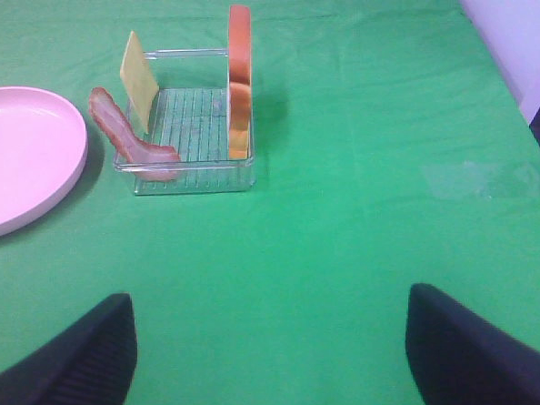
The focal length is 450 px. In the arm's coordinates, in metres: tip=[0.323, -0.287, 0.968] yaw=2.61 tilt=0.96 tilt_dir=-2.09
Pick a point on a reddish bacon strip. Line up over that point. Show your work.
Reddish bacon strip: at (106, 114)
Spot straight below the gripper: below the picture
Gap right in the picture ≈ -0.142 m
Gap up in the picture ≈ 0.261 m
Picture right, in the arm's axes = (cos(yaw), sin(yaw)) = (cos(2.61), sin(2.61)) = (-0.862, 0.507)
Picture up, in the arm's axes = (-sin(yaw), cos(yaw)) = (-0.507, -0.862)
Move = gap right × picture right + gap up × picture up = -0.142 × (-0.862, 0.507) + 0.261 × (-0.507, -0.862) = (-0.010, -0.297) m
New position = tip + move = (0.323, -0.287) + (-0.010, -0.297) = (0.313, -0.584) m
Distance to move = √((-0.010)² + (-0.297)²) = 0.297 m
Lined up to begin with (within 0.02 m)? 0.297 ≥ 0.02, so no
